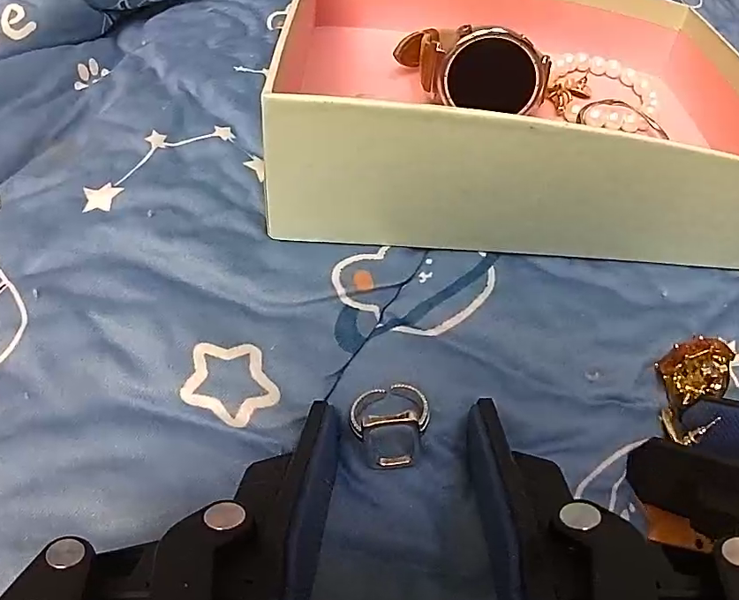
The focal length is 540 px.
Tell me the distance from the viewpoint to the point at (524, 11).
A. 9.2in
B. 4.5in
A
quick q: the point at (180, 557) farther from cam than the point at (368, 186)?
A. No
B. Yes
A
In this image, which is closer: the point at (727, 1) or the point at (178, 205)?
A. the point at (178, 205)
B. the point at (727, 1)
A
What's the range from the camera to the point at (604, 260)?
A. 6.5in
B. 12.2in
A
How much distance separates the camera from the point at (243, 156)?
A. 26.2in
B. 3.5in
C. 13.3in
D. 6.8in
D
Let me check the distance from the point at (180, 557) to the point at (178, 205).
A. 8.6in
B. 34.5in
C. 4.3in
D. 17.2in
C
